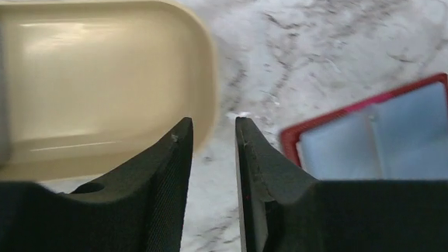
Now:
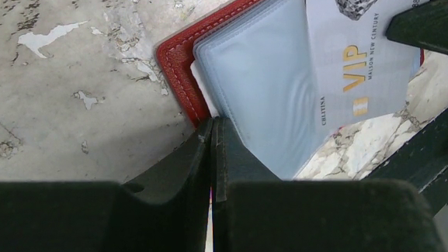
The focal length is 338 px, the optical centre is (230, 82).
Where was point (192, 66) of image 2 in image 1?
[297, 144]
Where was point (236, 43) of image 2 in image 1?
[321, 135]
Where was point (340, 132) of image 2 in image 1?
hidden
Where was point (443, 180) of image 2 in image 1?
out of view
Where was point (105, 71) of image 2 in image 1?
hidden
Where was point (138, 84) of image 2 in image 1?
hidden
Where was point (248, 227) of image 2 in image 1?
on the gripper
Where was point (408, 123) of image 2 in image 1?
out of view
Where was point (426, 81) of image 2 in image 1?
out of view
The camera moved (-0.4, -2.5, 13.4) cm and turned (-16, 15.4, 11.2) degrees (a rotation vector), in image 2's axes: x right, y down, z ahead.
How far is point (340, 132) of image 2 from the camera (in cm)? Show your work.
Same point in image 1: hidden, so can't triangulate
Depth by eye ≈ 21.2 cm
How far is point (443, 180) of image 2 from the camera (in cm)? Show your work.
Same point in image 1: out of view, so can't triangulate
Depth by eye ≈ 31.8 cm
